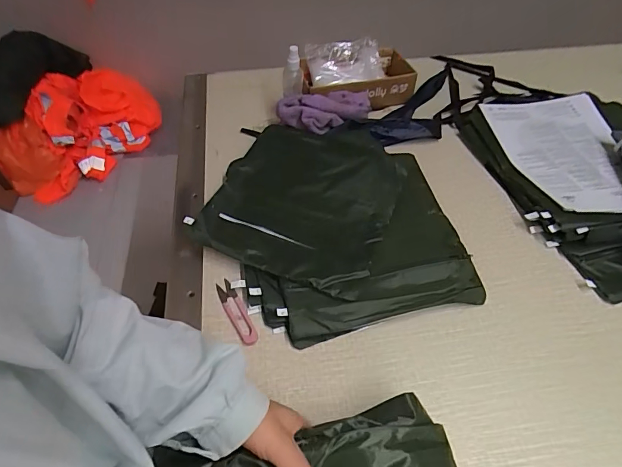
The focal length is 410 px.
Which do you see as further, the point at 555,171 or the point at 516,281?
the point at 555,171

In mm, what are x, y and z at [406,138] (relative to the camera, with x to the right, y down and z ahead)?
(177, -179, 759)

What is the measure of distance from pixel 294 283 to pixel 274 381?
122mm

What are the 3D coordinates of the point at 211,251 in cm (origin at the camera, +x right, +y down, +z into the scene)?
(-14.3, 2.4, 57.5)

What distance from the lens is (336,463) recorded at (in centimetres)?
37.1

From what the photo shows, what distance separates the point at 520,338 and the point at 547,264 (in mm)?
142

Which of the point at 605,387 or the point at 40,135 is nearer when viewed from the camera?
the point at 605,387

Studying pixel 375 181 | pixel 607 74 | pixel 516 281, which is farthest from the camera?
pixel 607 74

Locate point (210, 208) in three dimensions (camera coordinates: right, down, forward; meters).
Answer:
(-0.153, -0.038, 0.611)

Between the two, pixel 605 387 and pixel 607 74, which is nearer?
pixel 605 387

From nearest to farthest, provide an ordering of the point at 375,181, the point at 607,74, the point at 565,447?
the point at 565,447 → the point at 375,181 → the point at 607,74

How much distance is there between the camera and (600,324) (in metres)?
0.549

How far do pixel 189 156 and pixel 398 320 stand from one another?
55.9cm

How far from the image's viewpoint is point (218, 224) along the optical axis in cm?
61.2

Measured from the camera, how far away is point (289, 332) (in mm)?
515

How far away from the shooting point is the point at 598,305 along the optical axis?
1.860 feet

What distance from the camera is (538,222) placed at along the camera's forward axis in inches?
24.99

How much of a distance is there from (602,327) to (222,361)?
0.492 meters

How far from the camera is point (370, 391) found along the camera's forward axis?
486 mm

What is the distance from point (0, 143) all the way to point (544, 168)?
1.832 m

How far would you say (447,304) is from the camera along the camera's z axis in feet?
1.769

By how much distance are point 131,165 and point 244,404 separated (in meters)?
1.660

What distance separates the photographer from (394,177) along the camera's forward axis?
2.219 feet
